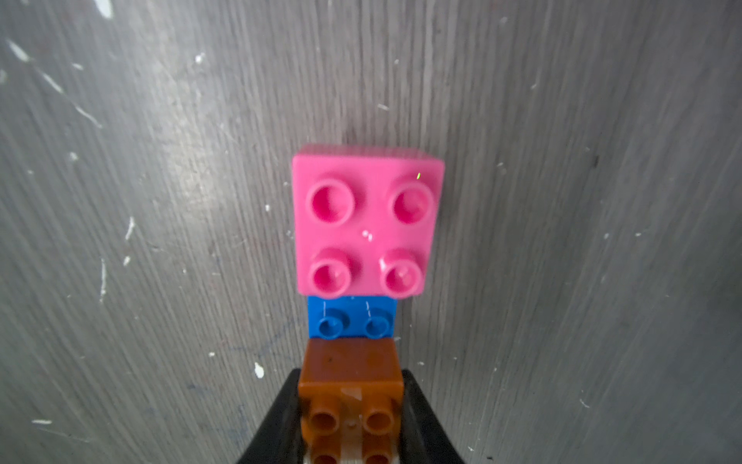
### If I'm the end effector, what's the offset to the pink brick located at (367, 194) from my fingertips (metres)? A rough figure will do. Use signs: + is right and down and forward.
0.00, -0.07, -0.01

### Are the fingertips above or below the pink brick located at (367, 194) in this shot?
below

